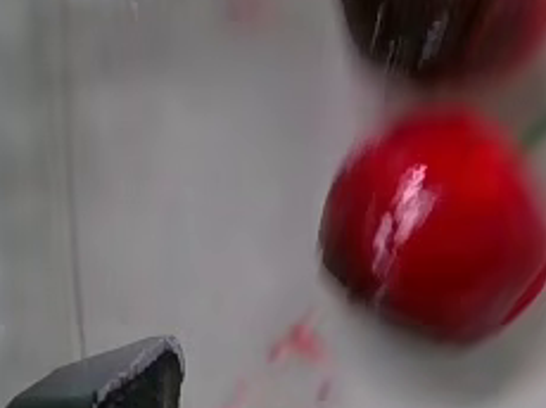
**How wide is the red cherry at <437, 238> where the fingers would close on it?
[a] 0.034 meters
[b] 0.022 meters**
a

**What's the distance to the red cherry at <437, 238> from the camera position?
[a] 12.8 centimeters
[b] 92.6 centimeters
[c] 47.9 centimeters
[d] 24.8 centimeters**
a

